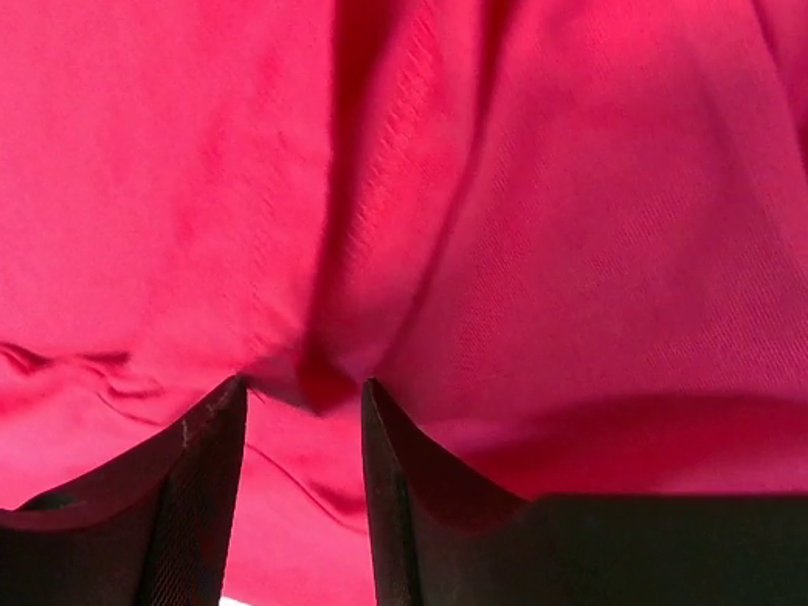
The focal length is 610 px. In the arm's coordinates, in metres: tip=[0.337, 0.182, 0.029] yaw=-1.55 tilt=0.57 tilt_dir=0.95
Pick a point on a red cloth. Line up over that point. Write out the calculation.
Red cloth: pixel (489, 179)
Where the gripper would land: (313, 378)
Offset right in the picture: about 0.036 m
Offset up in the picture: about 0.056 m
Picture right, in the arm's axes = (cos(yaw), sin(yaw)) = (cos(-1.55), sin(-1.55)) = (0.021, -1.000)
Picture up, in the arm's axes = (-sin(yaw), cos(yaw)) = (1.000, 0.021)
Move = offset right * picture right + offset up * picture up = 0.036 * (0.021, -1.000) + 0.056 * (1.000, 0.021) = (0.057, -0.035) m
Goal = tip + move = (0.337, 0.182) + (0.057, -0.035) = (0.394, 0.147) m
Length of the move = sqrt(0.057^2 + (-0.035)^2) = 0.067 m
Lined up before the move (within 0.02 m)? 0.067 >= 0.02, so no
